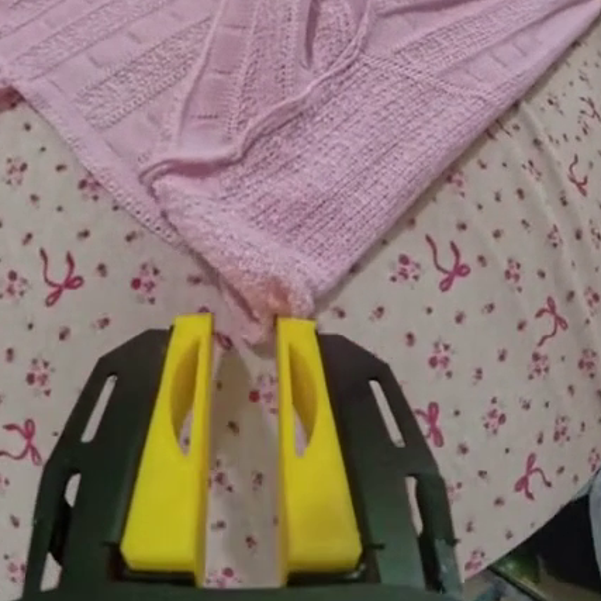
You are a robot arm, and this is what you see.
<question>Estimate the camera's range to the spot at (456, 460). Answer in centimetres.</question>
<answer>roughly 20 centimeters</answer>
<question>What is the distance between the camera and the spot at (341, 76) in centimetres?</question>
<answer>roughly 22 centimeters</answer>
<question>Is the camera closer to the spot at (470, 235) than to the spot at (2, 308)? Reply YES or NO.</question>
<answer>NO</answer>
